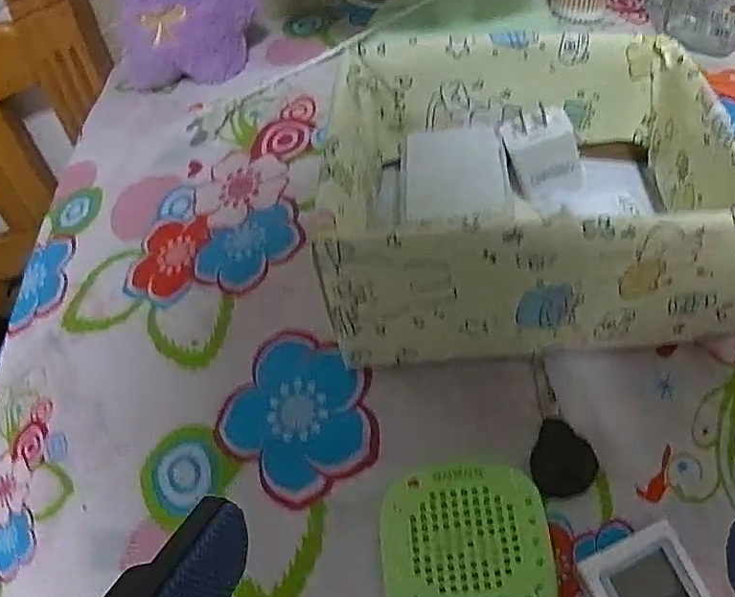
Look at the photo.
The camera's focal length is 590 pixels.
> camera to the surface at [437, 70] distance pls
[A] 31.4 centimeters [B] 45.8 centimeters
A
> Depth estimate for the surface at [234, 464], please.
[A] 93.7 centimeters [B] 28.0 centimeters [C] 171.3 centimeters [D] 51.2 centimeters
B
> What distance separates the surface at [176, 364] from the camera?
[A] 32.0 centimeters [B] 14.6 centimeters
A
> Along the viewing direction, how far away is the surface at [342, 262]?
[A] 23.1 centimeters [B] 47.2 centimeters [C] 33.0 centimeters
A
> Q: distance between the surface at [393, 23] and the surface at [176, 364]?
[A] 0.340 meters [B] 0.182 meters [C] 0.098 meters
A
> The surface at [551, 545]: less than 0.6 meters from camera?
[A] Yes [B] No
A
